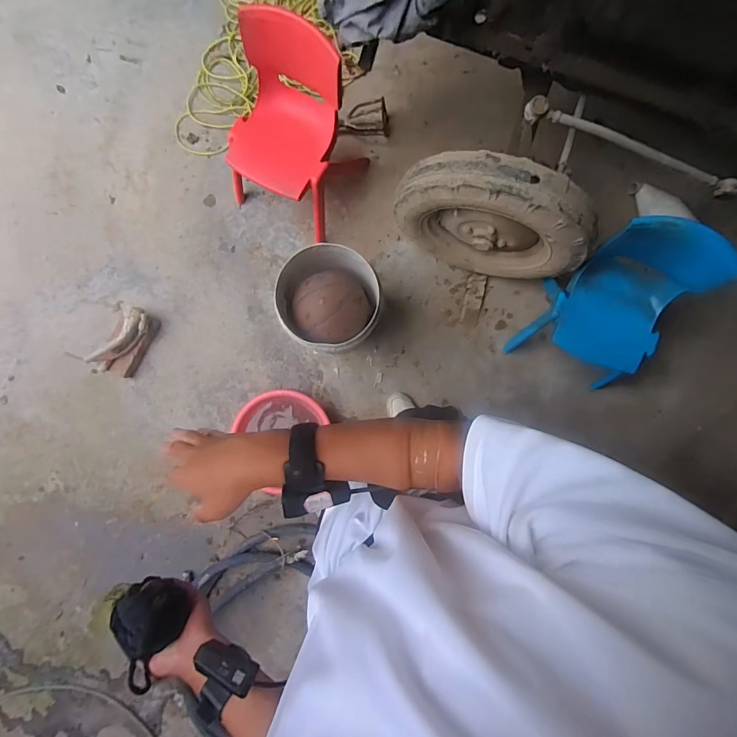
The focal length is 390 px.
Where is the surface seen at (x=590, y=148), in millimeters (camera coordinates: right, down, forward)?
(799, -792, 1411)

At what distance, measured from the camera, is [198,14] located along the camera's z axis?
1543 millimetres

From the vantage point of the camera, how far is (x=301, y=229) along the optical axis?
1453 millimetres

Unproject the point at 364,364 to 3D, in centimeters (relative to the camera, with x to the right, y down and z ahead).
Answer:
(-1.5, -1.5, 143.4)

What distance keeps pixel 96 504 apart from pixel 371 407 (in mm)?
1053

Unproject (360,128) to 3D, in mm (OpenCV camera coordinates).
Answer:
(-29, -891, 1455)

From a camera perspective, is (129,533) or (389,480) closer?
(389,480)

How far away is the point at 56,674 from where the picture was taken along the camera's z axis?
54.32 inches

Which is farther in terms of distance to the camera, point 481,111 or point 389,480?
point 481,111

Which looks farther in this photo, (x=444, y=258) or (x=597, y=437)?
(x=597, y=437)

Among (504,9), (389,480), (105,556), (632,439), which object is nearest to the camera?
(389,480)

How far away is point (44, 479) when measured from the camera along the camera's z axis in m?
1.407

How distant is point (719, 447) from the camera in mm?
1393

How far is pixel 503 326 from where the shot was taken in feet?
4.750

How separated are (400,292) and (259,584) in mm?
1158

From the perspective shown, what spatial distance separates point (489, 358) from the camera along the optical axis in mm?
1448

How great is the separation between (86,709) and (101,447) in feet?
2.981

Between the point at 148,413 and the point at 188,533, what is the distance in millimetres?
456

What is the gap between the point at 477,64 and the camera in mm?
1456

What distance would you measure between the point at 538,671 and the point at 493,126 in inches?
69.59

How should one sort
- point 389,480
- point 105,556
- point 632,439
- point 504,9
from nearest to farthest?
point 389,480, point 504,9, point 105,556, point 632,439

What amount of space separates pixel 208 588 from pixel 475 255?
4.830 feet

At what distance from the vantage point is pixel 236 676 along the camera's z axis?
17.10 inches
